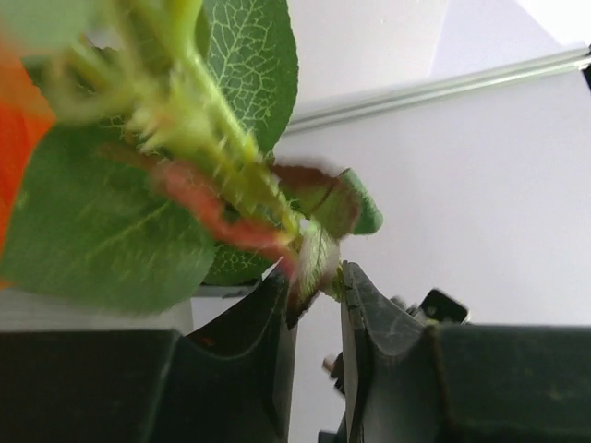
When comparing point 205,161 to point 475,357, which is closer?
point 475,357

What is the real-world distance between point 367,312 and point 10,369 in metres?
0.074

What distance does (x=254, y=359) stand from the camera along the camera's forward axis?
7.2cm

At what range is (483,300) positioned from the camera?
2.472 feet

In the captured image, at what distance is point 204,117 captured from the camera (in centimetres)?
11.2

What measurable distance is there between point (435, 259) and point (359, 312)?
2.444ft

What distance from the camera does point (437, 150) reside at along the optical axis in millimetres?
853

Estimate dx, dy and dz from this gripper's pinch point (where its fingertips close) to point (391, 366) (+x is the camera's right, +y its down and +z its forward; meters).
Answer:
(0.005, 0.001, -0.096)

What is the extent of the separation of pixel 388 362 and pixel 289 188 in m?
0.077

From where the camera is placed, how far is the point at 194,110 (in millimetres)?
110

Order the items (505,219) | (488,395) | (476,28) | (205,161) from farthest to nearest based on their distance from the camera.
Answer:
(505,219)
(476,28)
(205,161)
(488,395)

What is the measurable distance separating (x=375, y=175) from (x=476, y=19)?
34.8 centimetres

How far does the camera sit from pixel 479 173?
2.702 feet

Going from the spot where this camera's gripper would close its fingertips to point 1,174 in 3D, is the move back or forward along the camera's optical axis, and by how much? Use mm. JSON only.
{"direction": "forward", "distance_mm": 74}

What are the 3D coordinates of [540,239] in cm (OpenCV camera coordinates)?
(49.7, 3.6, 76.9)

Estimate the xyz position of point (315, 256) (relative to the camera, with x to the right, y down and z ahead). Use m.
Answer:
(0.007, 0.011, 0.132)

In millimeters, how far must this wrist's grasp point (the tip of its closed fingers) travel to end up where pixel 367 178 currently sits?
734

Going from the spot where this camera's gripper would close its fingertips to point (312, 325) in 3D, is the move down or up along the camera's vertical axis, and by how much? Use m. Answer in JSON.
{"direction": "down", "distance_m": 0.187}

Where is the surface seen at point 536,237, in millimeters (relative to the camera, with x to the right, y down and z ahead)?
(489, 33, 771)

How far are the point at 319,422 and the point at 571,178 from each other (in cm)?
71.1

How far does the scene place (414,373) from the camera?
41 mm

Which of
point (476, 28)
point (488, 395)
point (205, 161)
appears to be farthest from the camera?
point (476, 28)

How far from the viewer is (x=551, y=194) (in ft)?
2.590

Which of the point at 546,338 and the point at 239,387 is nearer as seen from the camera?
the point at 546,338

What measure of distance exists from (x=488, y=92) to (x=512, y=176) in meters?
0.206

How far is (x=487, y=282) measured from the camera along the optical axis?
2.499 ft

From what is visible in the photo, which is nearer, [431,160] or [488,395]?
[488,395]
